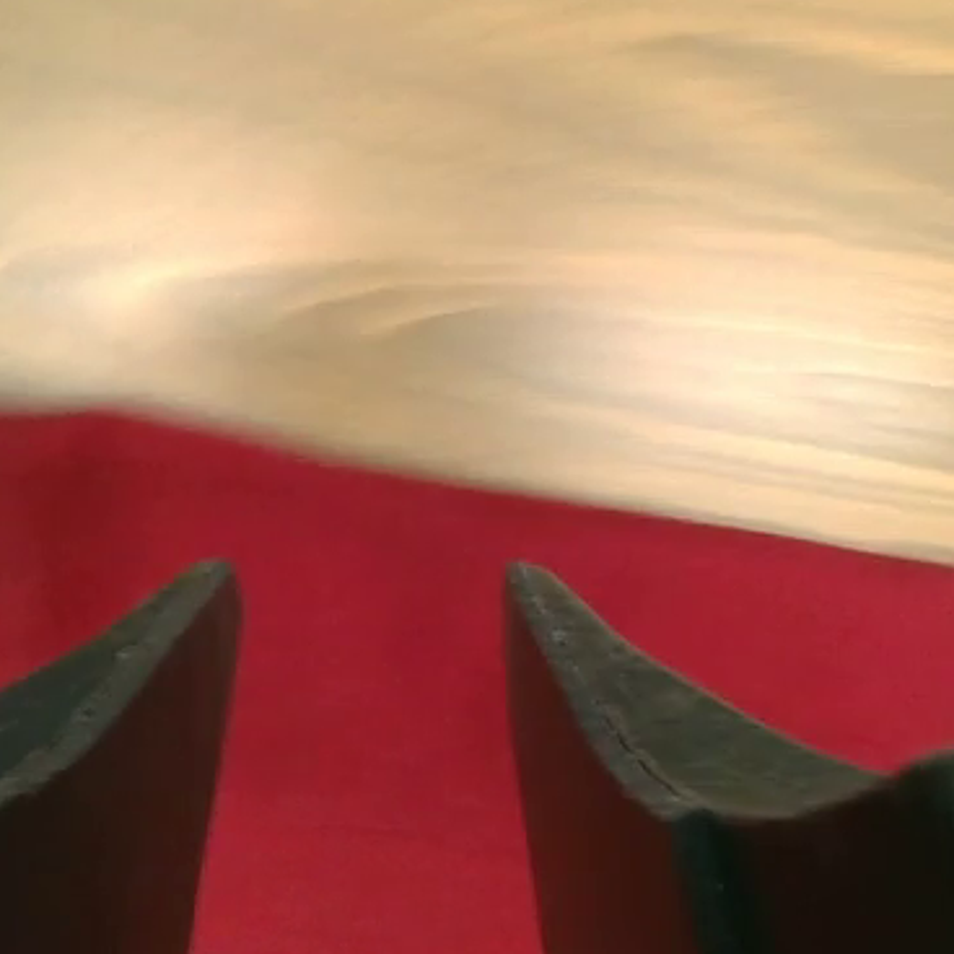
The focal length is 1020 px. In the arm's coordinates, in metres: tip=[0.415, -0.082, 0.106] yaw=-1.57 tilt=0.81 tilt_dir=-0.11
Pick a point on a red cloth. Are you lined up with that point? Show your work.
Red cloth: at (364, 931)
Where the gripper would land if lowered straight down: (342, 515)
Error right in the picture ≈ 0.004 m
Error up in the picture ≈ -0.103 m
Picture right, in the arm's axes = (cos(yaw), sin(yaw)) = (cos(-1.57), sin(-1.57)) = (0.001, -1.000)
Picture up, in the arm's axes = (-sin(yaw), cos(yaw)) = (1.000, 0.001)
Move = error right · picture right + error up · picture up = 0.004 · (0.001, -1.000) + (-0.103) · (1.000, 0.001) = (-0.103, -0.004) m
New position = tip + move = (0.415, -0.082) + (-0.103, -0.004) = (0.312, -0.086) m
Distance to move = √((-0.103)² + (-0.004)²) = 0.103 m
Lined up (within 0.02 m)? 0.103 ≥ 0.02, so no
